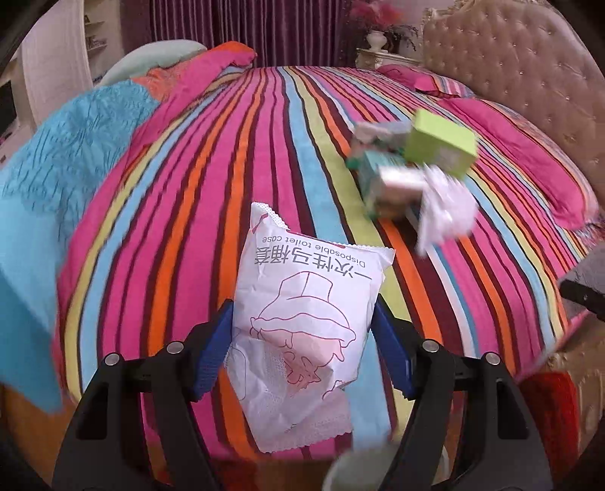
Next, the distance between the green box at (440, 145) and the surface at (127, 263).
The direct distance between the green box at (440, 145) and the surface at (127, 263) works out to 37.3 cm.
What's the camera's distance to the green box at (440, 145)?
The green box at (440, 145) has a depth from the camera of 20.5 cm.
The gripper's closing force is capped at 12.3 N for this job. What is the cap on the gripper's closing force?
The closing force is capped at 12.3 N.
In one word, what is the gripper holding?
Packet
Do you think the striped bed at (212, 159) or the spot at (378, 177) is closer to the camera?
Measured from the camera, the closer of the striped bed at (212, 159) and the spot at (378, 177) is the spot at (378, 177).
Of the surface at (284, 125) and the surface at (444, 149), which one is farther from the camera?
Between the surface at (444, 149) and the surface at (284, 125), the object deeper in the scene is the surface at (284, 125).
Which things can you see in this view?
Bed, striped cover, pillows, white packet, small boxes, curtain, headboard, vase, gripper
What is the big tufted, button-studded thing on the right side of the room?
A padded headboard
